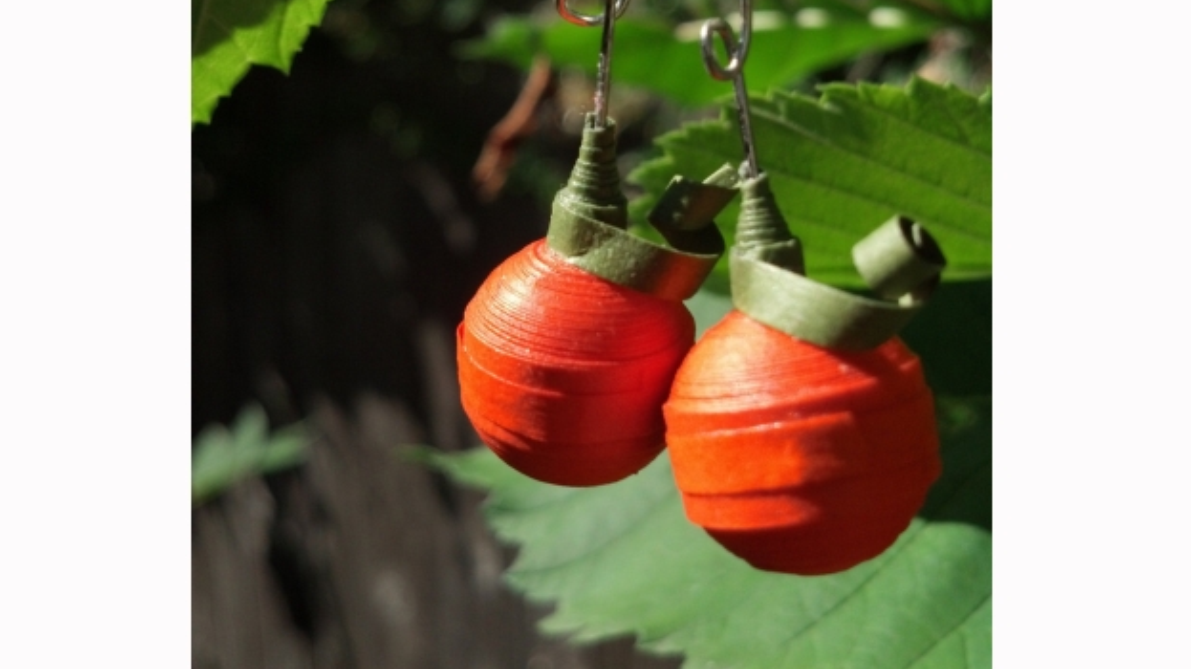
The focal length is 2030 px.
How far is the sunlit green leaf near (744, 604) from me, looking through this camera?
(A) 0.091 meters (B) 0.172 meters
B
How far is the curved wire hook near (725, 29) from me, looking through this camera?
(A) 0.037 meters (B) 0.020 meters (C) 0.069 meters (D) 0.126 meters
D
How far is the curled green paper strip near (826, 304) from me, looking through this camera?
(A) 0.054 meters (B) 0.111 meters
B
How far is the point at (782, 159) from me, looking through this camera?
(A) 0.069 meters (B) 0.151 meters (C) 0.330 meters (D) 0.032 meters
B
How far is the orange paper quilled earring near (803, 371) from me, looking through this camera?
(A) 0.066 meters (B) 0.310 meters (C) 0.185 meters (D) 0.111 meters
D
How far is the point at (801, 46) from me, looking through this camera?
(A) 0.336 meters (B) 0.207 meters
B
